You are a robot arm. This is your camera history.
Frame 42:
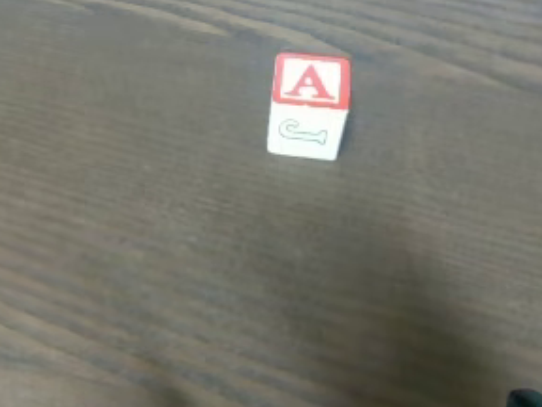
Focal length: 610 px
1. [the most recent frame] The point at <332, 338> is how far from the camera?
21.7 centimeters
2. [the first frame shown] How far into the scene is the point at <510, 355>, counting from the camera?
21.9 centimeters
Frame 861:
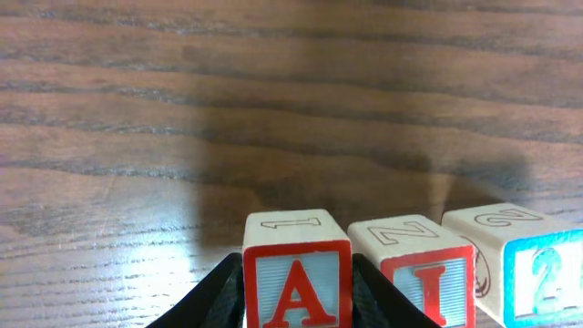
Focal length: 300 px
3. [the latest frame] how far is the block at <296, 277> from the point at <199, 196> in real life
4.8 centimeters
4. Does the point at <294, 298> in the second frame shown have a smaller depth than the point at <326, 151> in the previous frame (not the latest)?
yes
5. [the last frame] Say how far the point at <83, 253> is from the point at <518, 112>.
17.1 centimeters
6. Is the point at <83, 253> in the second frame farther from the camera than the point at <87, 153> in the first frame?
no
